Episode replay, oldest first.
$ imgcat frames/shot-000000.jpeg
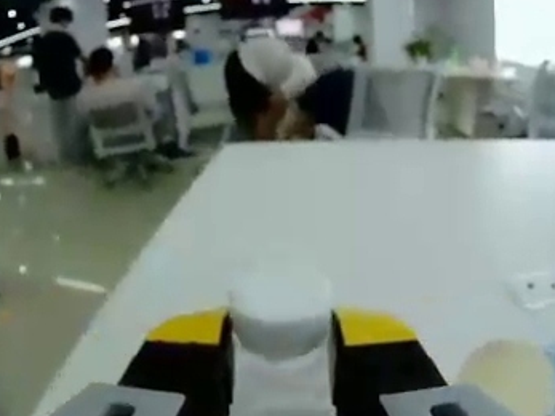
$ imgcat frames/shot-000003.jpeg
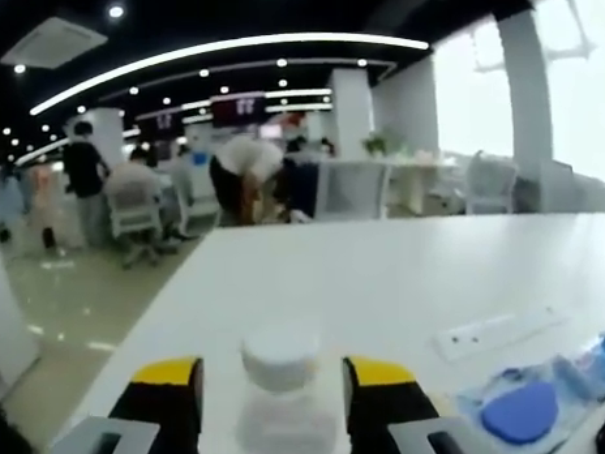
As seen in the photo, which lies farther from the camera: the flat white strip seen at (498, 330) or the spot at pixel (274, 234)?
The spot at pixel (274, 234)
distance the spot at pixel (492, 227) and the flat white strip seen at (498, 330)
0.56 m
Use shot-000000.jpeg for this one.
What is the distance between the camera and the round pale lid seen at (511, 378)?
0.15 m
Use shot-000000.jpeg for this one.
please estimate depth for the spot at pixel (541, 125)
1.76 m
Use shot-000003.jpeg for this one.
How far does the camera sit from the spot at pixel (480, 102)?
2.76 m
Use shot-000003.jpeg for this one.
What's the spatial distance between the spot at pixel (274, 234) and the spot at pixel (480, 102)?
3.52 m
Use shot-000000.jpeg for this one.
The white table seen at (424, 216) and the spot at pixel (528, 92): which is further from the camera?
The spot at pixel (528, 92)
